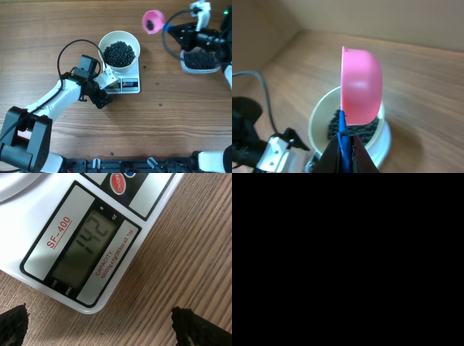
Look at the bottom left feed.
Q: how far ahead of the gripper tips is the black-framed grey display at 85,245 along its axis
A: Ignoring sideways offset, the black-framed grey display at 85,245 is ahead of the fingertips along the approach axis by 0.027 m.
Q: left or right of the jaws: the black-framed grey display at 85,245
A: Relative to the gripper, the black-framed grey display at 85,245 is on the left.
Q: Operator check: the red button at 118,182 left or right of TCP?
A: To grasp the red button at 118,182, the jaws have to slide right.
Q: Ignoring left-right and up-down, how far ahead of the fingers along the gripper's axis is the red button at 118,182?
A: Counting only the direction the gripper points, the red button at 118,182 is ahead of the jaw tips by 0.047 m.
Q: Quick one: in the hand's frame, is the black-framed grey display at 85,245 up or down from the tool line, and how far?
A: In the tool frame, the up-or-down offset from the tool line to the black-framed grey display at 85,245 is 0.035 m up.
